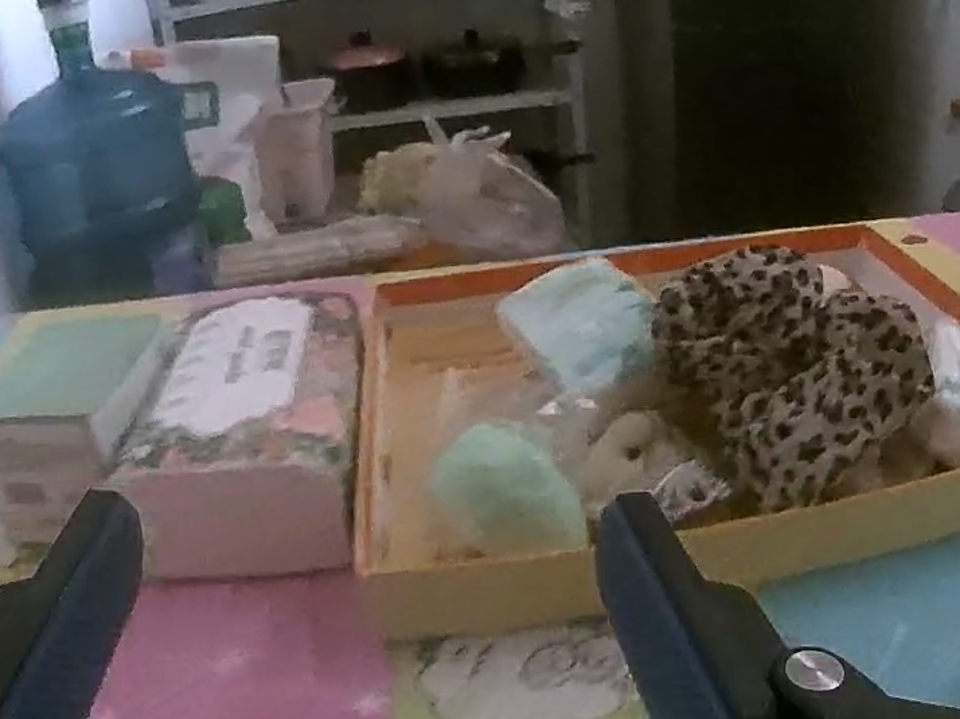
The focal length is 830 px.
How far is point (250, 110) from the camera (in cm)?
139.7
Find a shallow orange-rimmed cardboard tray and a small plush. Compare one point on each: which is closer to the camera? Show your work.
Shallow orange-rimmed cardboard tray: pixel (433, 321), depth ≈ 45.4 cm
Small plush: pixel (500, 492), depth ≈ 27.2 cm
Compare the depths: 27.2 < 45.4
Closer: small plush
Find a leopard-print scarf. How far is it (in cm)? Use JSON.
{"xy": [807, 376], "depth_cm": 26.1}
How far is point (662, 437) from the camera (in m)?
0.281
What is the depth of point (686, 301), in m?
0.289
